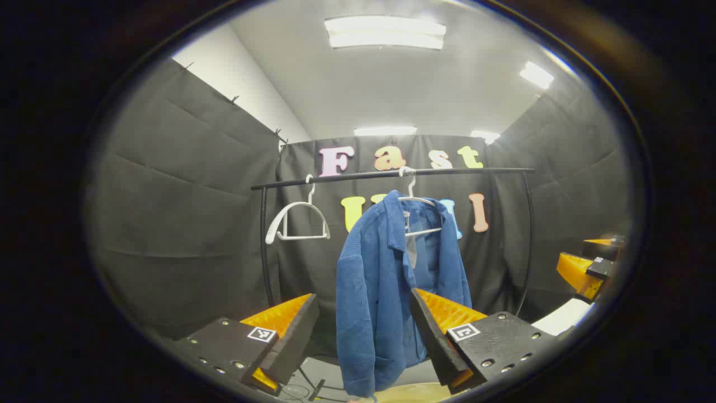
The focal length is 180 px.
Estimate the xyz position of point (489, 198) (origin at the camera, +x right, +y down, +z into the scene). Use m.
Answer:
(0.930, -0.039, 1.021)

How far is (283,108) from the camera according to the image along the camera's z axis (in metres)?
2.06

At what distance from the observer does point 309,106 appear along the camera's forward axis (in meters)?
2.38

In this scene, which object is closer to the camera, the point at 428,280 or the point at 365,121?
the point at 428,280

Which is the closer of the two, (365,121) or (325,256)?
(325,256)

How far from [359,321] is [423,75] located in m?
2.65

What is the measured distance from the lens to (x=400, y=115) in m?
2.49

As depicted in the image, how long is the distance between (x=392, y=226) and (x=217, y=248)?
0.95 metres

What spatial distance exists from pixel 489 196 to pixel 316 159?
4.512ft

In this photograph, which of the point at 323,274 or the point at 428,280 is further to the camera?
the point at 323,274

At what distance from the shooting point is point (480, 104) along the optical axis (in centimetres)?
178.2

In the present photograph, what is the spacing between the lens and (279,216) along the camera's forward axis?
326 millimetres

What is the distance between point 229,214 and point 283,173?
626 mm

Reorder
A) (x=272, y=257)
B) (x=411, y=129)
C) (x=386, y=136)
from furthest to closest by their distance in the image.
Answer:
(x=411, y=129) > (x=386, y=136) > (x=272, y=257)

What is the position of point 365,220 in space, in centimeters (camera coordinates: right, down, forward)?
(1.6, 3.9, 35.9)

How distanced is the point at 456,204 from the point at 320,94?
242.5 centimetres

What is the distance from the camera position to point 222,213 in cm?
81.9

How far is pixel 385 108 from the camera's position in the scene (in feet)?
7.85

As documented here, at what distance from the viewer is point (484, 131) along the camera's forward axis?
2.30 metres

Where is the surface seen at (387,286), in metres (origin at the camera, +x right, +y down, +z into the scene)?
(0.061, 0.192, 0.329)

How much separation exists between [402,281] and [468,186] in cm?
106.4

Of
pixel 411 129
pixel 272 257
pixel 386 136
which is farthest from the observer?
pixel 411 129

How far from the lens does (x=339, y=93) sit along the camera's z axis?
2130mm
